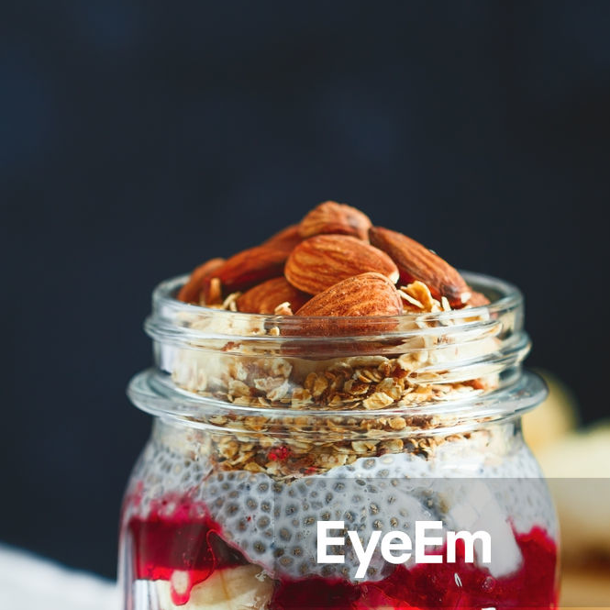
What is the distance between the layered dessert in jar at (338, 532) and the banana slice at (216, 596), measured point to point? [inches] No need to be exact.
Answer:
1 inch
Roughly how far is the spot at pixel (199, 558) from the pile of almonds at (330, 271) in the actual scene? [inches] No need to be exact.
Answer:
2 inches
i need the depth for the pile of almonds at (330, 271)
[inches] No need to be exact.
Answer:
16 inches
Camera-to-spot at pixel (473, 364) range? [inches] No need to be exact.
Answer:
16 inches
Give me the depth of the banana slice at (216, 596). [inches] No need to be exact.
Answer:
16 inches
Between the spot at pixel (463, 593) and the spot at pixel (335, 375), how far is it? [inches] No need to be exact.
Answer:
2 inches
